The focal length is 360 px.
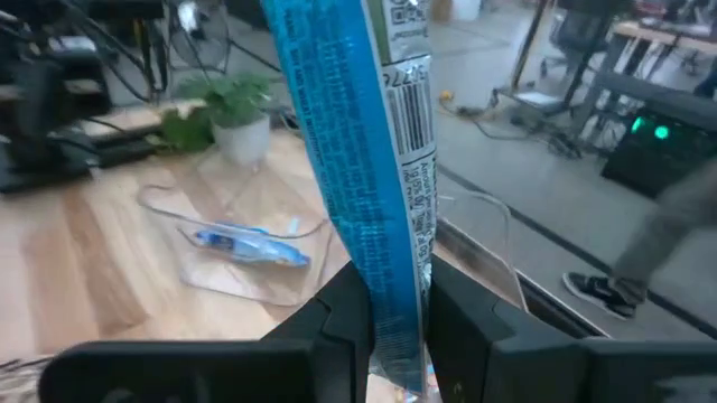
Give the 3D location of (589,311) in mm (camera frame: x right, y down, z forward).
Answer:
(936, 444, 1481)

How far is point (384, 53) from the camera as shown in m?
0.064

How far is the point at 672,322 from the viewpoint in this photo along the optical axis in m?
1.470

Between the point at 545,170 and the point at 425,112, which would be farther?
the point at 545,170

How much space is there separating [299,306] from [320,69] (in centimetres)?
33.4

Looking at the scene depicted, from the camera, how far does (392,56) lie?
65 millimetres

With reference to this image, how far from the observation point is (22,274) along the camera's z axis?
365 mm

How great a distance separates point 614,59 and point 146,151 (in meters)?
2.841

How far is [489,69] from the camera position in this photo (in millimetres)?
3671

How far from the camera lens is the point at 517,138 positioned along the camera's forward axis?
2773 millimetres

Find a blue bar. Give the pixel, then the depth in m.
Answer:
(359,168), 0.072 m

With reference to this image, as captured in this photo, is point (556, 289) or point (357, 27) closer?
point (357, 27)

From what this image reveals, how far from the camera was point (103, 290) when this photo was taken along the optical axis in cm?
36.0

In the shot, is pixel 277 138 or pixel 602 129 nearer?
pixel 277 138

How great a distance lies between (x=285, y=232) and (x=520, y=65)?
3453 mm

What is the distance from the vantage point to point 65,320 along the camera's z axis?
1.082 ft

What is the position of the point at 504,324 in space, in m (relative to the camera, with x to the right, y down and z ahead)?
(0.026, 0.022, 0.065)
